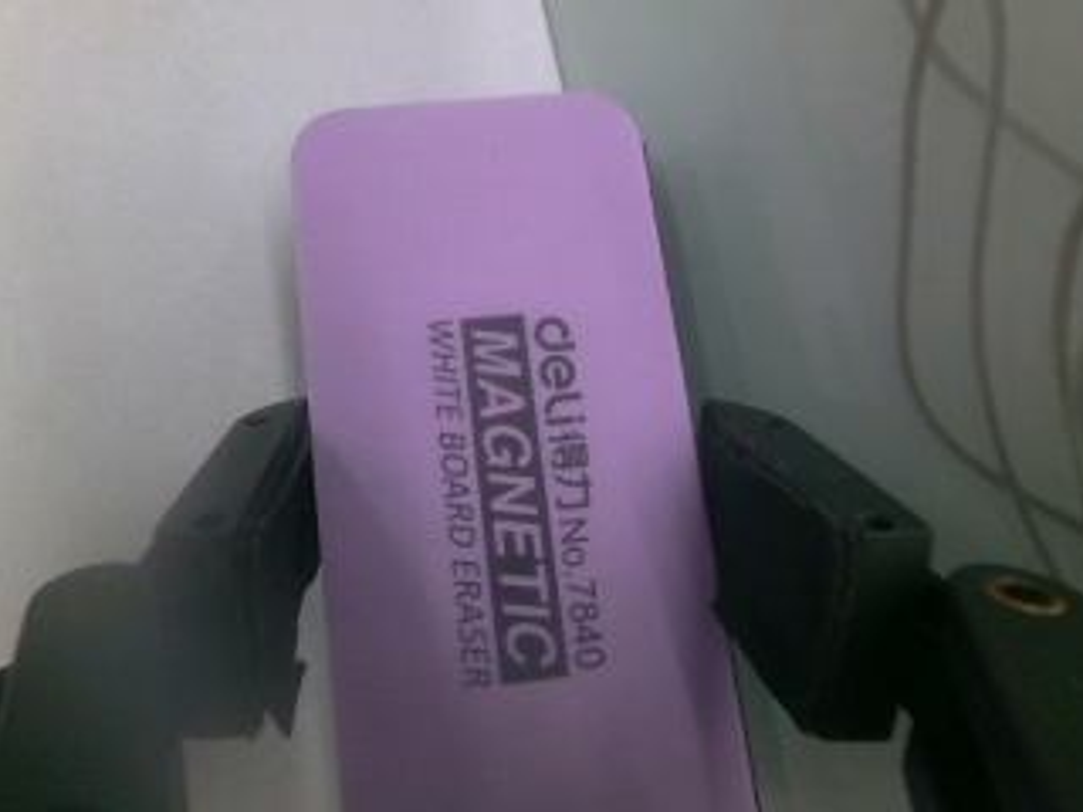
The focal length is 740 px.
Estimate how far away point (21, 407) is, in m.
0.12
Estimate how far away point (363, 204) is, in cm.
8.6
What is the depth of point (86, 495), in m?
0.12
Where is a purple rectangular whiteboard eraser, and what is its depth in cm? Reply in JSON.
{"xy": [533, 668], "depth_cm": 7.6}
